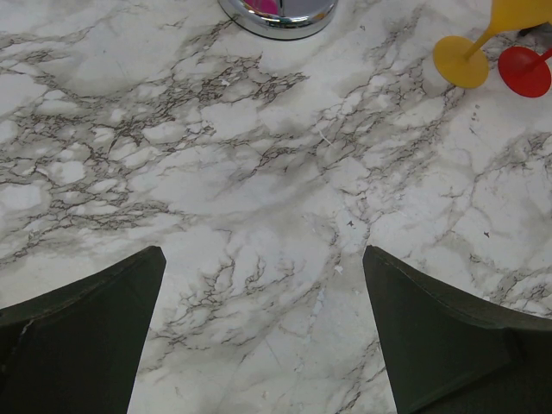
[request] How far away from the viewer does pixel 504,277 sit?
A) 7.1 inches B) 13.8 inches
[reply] B)
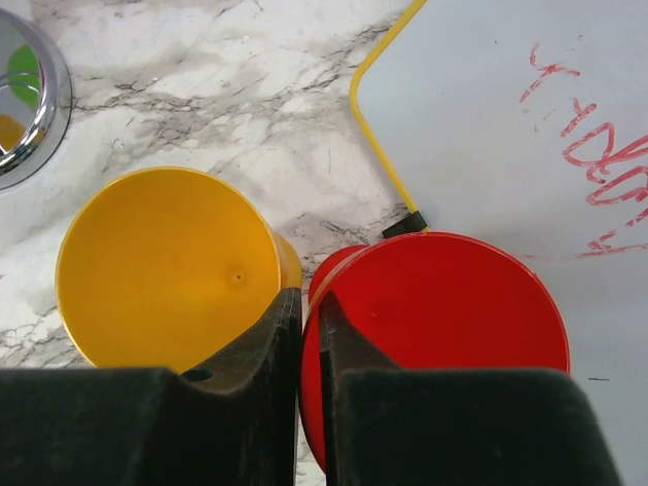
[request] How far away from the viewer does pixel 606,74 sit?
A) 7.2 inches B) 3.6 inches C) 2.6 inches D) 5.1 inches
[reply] A)
